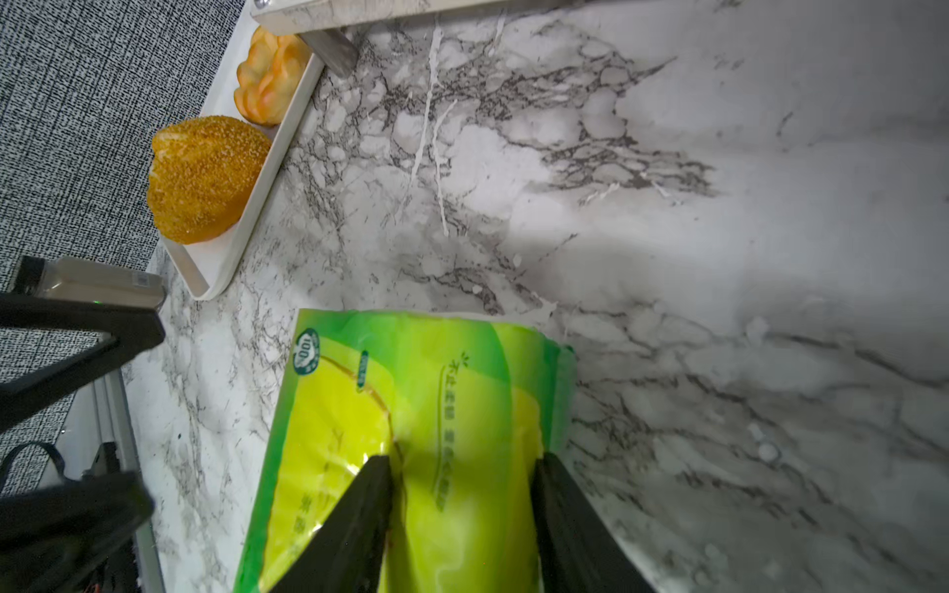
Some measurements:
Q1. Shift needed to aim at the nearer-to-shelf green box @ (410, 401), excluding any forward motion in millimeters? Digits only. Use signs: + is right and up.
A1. [-14, 23]

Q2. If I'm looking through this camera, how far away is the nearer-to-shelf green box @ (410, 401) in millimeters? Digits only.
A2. 89

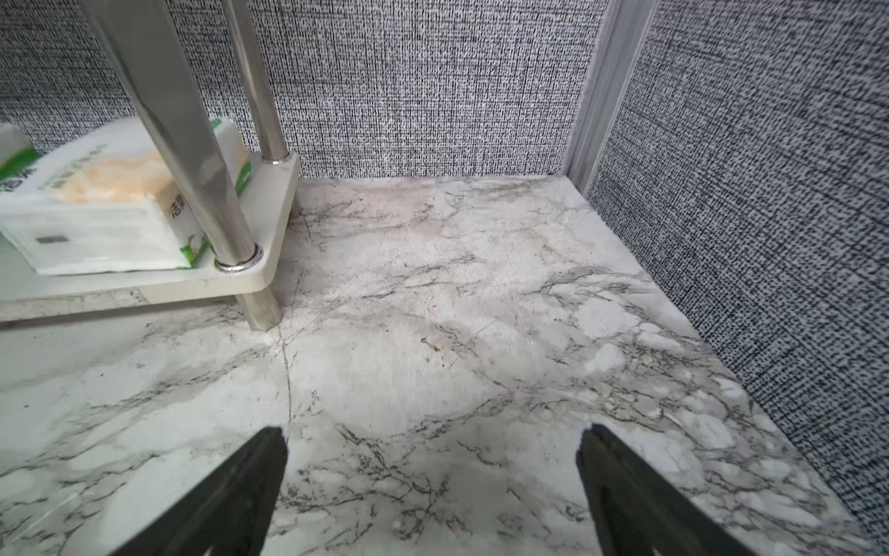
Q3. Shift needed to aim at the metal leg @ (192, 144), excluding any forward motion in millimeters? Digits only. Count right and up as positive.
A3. [-133, 69]

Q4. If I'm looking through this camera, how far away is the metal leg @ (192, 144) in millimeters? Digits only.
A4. 169

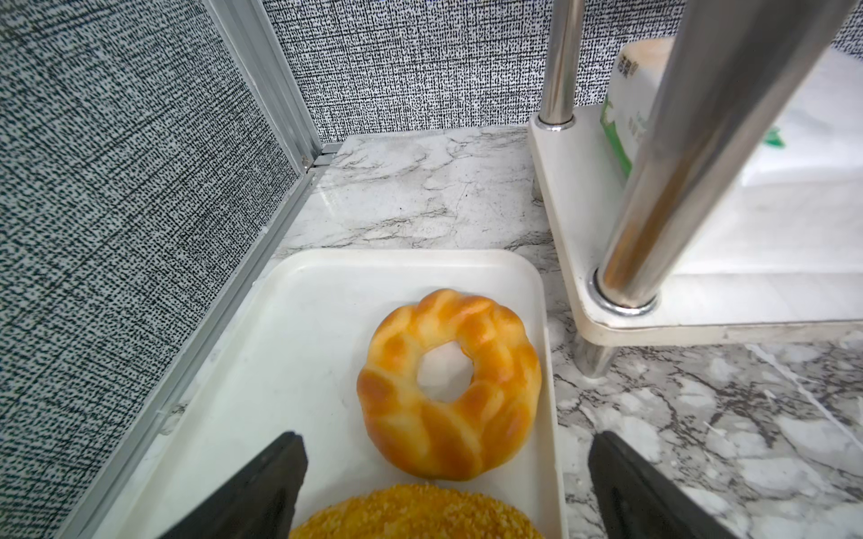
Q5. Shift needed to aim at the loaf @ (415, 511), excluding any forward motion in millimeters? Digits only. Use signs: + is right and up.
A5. [-10, -45]

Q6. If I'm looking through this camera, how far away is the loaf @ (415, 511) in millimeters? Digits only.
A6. 119

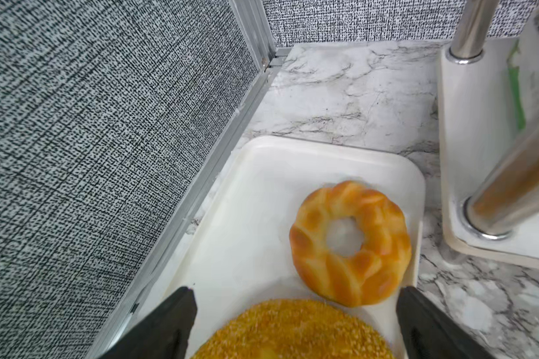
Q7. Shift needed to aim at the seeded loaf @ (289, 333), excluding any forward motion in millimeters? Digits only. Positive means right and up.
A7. [-1, -64]

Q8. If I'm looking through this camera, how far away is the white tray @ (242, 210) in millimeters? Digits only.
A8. 257

